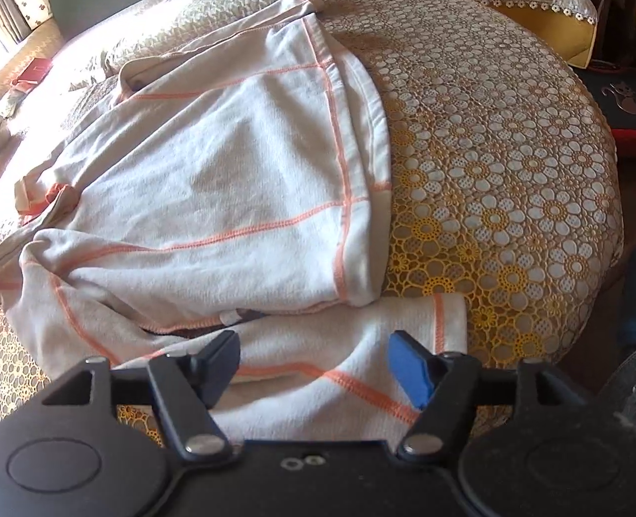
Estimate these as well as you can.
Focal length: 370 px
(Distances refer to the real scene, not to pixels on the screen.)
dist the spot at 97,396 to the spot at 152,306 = 0.19 m
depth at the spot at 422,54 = 0.35 m
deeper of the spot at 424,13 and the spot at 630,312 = The spot at 424,13
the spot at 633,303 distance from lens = 0.20 m
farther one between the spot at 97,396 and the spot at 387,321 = The spot at 387,321
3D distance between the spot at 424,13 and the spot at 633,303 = 0.42 m
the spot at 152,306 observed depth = 0.24 m
